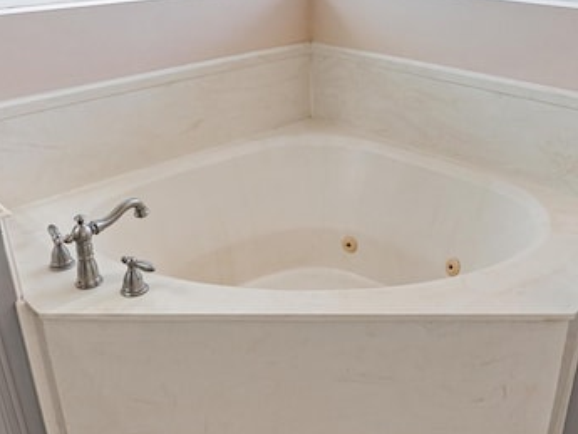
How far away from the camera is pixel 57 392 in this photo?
1553mm

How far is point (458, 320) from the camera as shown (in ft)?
4.56

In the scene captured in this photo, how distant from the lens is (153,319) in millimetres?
1415

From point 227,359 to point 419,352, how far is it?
453 mm

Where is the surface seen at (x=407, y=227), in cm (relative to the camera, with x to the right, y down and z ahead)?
(44, 3, 221)

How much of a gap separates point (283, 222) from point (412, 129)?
610mm

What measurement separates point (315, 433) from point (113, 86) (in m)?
1.23

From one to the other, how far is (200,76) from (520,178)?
46.2 inches

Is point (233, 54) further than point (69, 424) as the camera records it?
Yes

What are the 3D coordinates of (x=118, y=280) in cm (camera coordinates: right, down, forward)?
(-42, 15, 153)

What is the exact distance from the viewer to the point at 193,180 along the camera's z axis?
85.2 inches

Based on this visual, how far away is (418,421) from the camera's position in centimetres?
154

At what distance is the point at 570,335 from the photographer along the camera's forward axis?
56.1 inches

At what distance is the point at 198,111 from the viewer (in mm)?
2211

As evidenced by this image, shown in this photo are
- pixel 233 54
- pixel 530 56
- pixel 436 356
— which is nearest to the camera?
pixel 436 356

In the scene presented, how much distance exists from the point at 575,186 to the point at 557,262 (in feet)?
1.40

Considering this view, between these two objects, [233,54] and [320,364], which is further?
[233,54]

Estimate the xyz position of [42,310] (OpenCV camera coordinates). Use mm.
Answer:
(-563, 211, 1433)

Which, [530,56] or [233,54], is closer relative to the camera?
[530,56]

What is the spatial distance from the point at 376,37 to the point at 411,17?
178 mm

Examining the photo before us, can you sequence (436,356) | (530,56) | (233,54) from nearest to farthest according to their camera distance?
(436,356), (530,56), (233,54)

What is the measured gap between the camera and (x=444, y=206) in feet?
6.89

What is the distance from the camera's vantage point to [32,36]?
5.82ft
